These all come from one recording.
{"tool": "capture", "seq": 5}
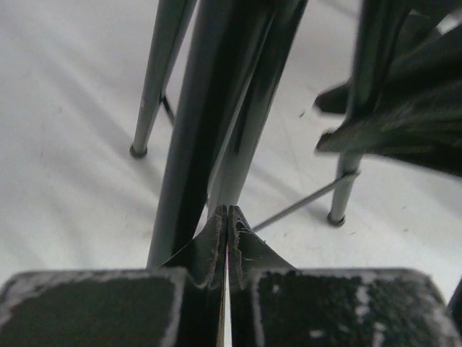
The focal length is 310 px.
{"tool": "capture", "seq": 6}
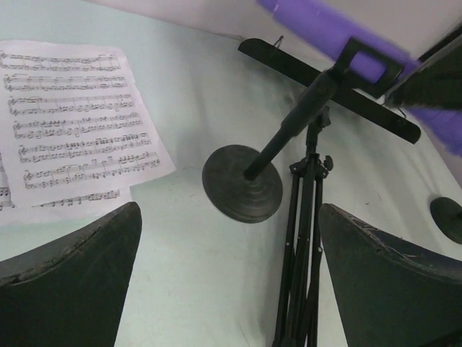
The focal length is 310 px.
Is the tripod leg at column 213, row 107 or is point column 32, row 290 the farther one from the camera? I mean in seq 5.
the tripod leg at column 213, row 107
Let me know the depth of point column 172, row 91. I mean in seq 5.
39.0 cm
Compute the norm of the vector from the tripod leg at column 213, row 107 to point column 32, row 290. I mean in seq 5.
7.1 cm
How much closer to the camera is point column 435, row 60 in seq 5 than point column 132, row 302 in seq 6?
24.3 cm
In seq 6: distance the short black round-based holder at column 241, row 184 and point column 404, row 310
31.0 cm
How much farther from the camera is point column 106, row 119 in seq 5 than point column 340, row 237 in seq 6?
24.3 cm
